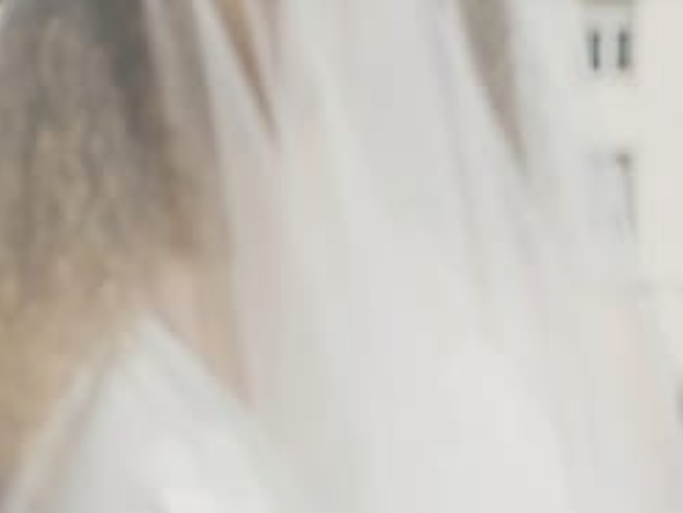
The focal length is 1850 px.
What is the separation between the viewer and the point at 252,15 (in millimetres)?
1651

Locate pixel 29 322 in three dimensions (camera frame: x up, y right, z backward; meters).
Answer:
(-0.05, -0.25, -1.53)

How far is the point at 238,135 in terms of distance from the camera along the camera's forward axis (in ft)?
5.23

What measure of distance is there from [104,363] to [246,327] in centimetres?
12

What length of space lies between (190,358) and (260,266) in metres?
0.11

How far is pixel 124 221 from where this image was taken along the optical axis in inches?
61.8

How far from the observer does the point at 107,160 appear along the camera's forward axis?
1.61 metres

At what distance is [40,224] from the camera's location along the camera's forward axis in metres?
1.60

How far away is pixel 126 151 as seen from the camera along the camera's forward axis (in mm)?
1615

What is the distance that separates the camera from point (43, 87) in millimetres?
1679

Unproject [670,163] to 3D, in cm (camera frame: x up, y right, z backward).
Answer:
(157, 556, -3103)

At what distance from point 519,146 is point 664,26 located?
30340mm

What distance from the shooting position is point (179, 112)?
1621mm

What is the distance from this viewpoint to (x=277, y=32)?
64.4 inches

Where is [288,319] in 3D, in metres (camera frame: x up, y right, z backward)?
(-0.05, -0.04, -1.54)
